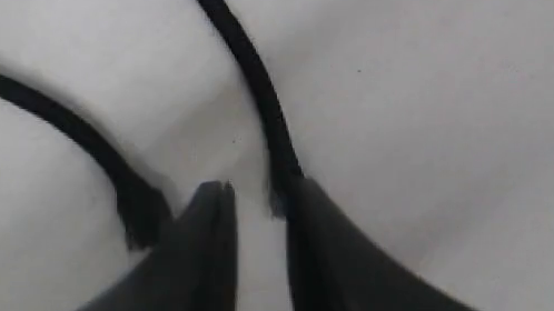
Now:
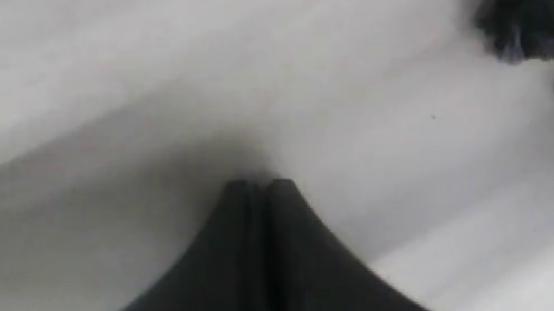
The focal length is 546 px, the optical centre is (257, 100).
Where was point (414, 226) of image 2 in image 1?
[364, 151]
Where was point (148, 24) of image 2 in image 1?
[136, 58]
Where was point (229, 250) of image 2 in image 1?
on the gripper
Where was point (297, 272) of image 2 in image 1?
on the gripper
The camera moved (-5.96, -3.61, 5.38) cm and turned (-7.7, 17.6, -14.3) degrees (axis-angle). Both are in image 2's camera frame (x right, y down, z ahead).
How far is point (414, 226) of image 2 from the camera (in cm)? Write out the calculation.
In image 1: (364, 151)
Lens distortion: small
With the camera's turn undone = (364, 151) rotated by (7.7, -17.6, 14.3) degrees = (189, 81)
Parallax in x = 189 - 414 = -225 px
Pixels from centre = 189 - 257 = -68 px
Depth = (focal length * move right - pixels from centre * move ahead) / parallax = (546 * (-5.96) - (-68) * 5.38) / (-225) = (-3254.16 - (-365.84)) / (-225) = -2888.32 / (-225) = 12.8 cm
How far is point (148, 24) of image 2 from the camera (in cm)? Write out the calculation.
In image 1: (136, 58)
Lens distortion: small
With the camera's turn undone = (136, 58) rotated by (7.7, -17.6, 14.3) degrees = (-36, -83)
Parallax in x = -36 - 148 = -184 px
Pixels from centre = -36 - 257 = -293 px
Depth = (focal length * move right - pixels from centre * move ahead) / parallax = (546 * (-5.96) - (-293) * 5.38) / (-184) = (-3254.16 - (-1576.34)) / (-184) = -1677.82 / (-184) = 9.1 cm
